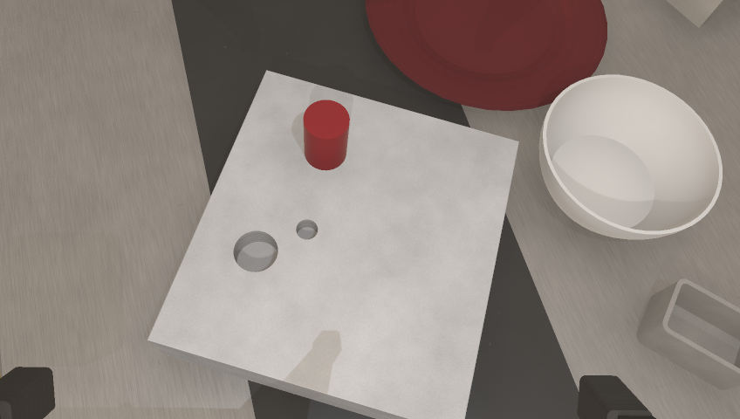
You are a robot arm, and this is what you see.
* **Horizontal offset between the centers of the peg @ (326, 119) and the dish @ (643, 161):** 22.2 cm
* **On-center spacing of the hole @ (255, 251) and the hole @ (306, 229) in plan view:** 3.6 cm
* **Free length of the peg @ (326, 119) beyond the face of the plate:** 4.1 cm
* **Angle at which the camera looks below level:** 65°
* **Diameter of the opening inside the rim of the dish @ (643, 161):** 12.8 cm
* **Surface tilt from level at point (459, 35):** 0°
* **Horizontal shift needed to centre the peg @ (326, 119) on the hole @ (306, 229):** 6.0 cm
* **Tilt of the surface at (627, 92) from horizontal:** 75°
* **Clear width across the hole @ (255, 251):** 2.8 cm
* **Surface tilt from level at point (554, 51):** 20°
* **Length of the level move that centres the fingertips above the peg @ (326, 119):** 19.3 cm
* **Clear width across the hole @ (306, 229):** 1.4 cm
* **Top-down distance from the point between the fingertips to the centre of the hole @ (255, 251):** 12.5 cm
